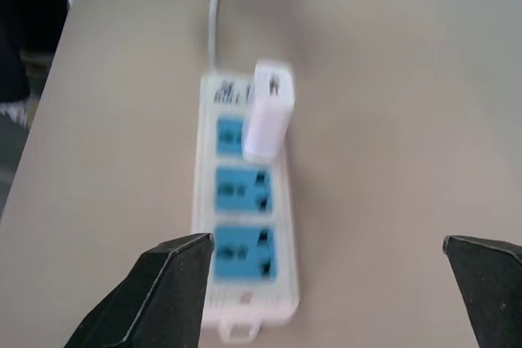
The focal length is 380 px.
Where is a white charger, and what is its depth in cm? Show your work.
Pixel: (272, 107)
Edge pixels: (251, 109), (291, 116)
Apparent size = √((291 − 251)² + (116 − 109)²) = 41 px
Real size ≈ 2.4 cm
Distance from the camera = focal length × real size ÷ apparent size = 380 × 2.4 ÷ 41 = 22.2 cm
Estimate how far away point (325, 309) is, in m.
0.243
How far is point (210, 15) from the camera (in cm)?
35.7
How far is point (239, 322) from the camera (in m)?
0.219
